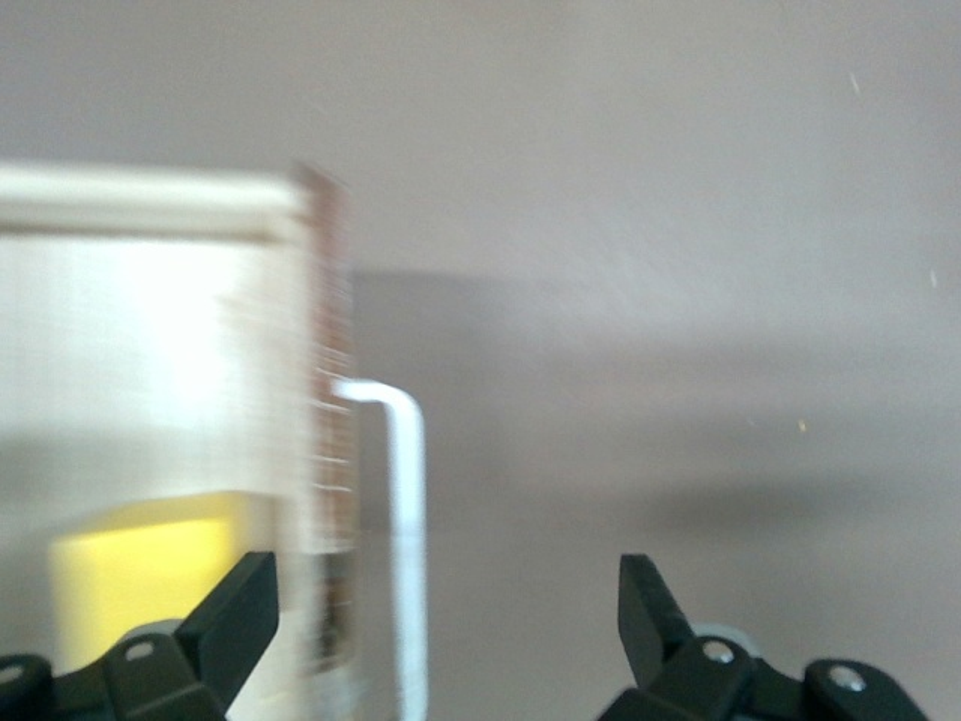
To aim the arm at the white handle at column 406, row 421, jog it 4.5 centimeters to the left and 0.4 centimeters up.
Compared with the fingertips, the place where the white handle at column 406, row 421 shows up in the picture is higher.
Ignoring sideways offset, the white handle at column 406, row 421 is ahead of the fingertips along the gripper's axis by 23.9 centimeters.
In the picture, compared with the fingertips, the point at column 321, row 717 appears lower.
